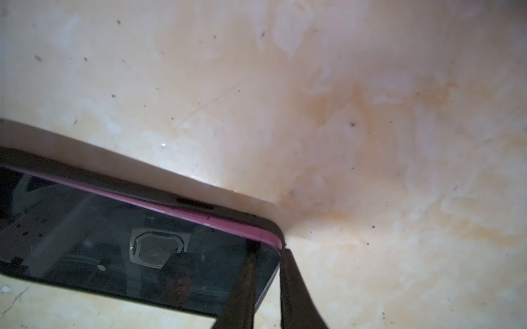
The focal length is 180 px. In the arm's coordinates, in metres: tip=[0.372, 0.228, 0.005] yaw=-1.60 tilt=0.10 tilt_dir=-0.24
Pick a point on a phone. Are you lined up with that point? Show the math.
Phone: at (96, 233)
Spot straight below the gripper: (264, 265)
Offset right in the picture ~ -0.077 m
Offset up in the picture ~ 0.021 m
Picture right, in the arm's axes = (cos(yaw), sin(yaw)) = (cos(-1.60), sin(-1.60)) = (-0.029, -1.000)
Picture up, in the arm's axes = (-sin(yaw), cos(yaw)) = (1.000, -0.029)
Move = offset right * picture right + offset up * picture up = -0.077 * (-0.029, -1.000) + 0.021 * (1.000, -0.029) = (0.023, 0.076) m
Goal = tip + move = (0.372, 0.228) + (0.023, 0.076) = (0.395, 0.304) m
Distance to move = sqrt(0.023**2 + 0.076**2) = 0.079 m
Lined up (within 0.02 m)? 0.079 >= 0.02, so no
